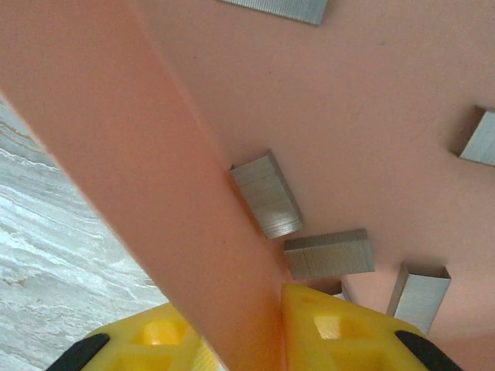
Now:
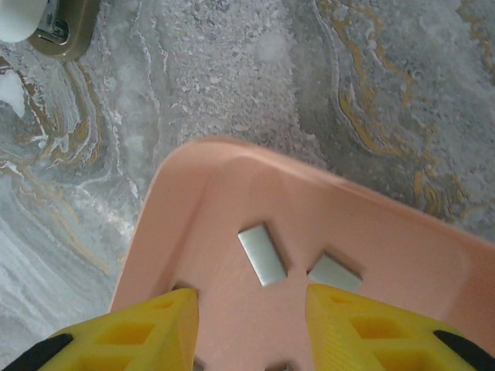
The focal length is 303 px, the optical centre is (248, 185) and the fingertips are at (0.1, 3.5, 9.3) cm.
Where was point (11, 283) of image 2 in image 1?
[11, 236]
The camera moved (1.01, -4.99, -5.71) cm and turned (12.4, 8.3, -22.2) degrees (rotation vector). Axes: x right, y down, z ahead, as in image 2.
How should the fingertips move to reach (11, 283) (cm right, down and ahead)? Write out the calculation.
In image 1: (11, 236)
Lens distortion: small
Corrected for the turn = (11, 236) rotated by (-12.4, -8.3, 22.2) degrees = (-93, 195)
Parallax in x = -93 − 11 = -104 px
Pixels from centre = -93 − 248 = -341 px
Depth = (focal length × move right − pixels from centre × move ahead) ÷ parallax = (303 × 1.01 − (-341) × (-5.71)) ÷ (-104) = (306.03 − 1947.11) ÷ (-104) = -1641.08 ÷ (-104) = 15.8 cm
Right of the camera ≈ -12.5 cm
Down from the camera ≈ 5.2 cm
Offset = (right, down, depth) − fingertips = (-12.5, 5.2, 15.8) − (0.1, 3.5, 9.3) = (-12.6, 1.7, 6.5) cm
Between the fingers? no
